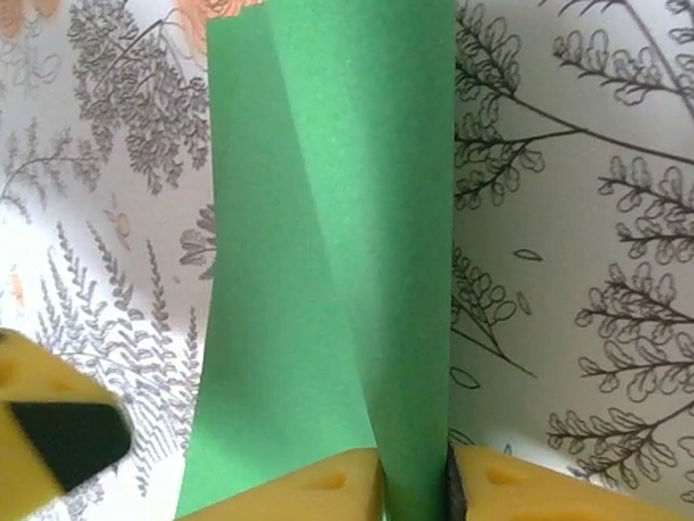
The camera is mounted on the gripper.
- TCP lateral offset to the green sheet located at 331,75: left 0.4 inches
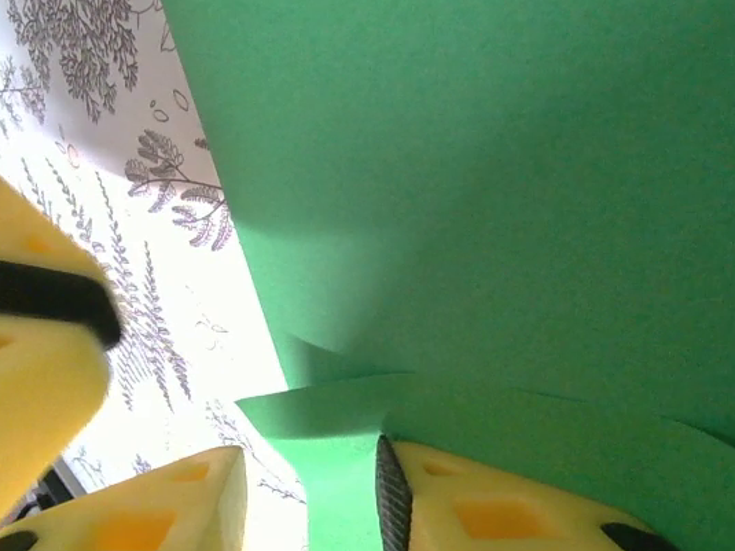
- TCP lateral offset to the green paper located at 661,470: right 1.5 inches
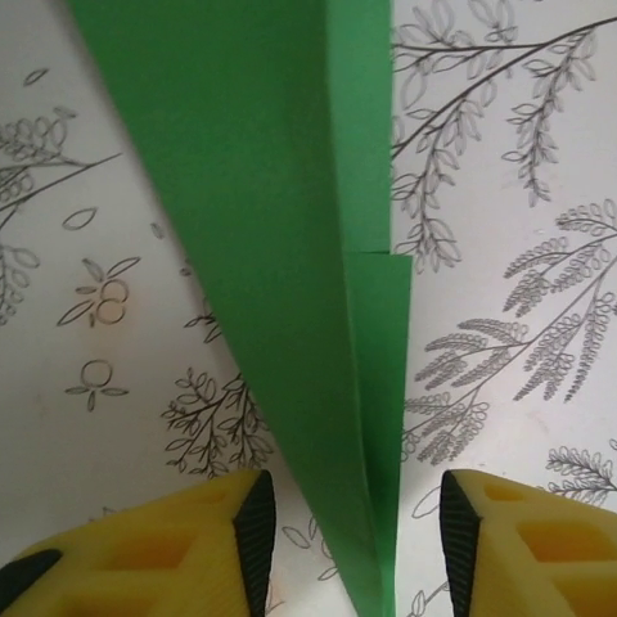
- TCP lateral offset to the green sheet located at 253,109: left 0.8 inches
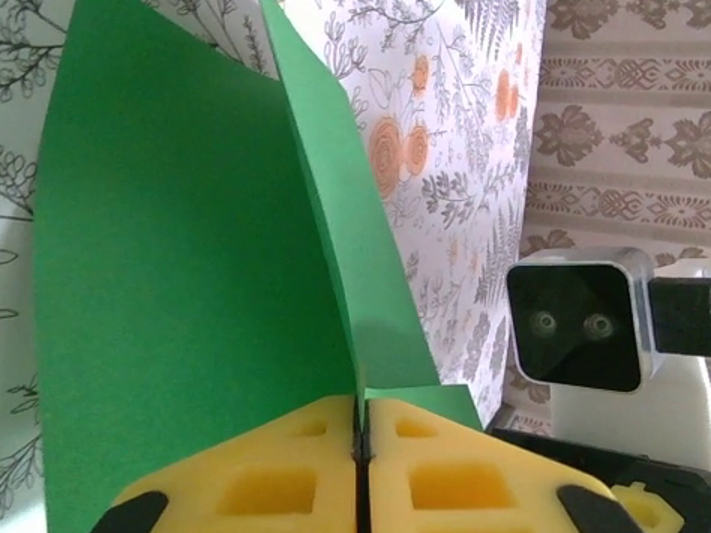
- TCP lateral offset to the green sheet located at 219,277: left 1.4 inches
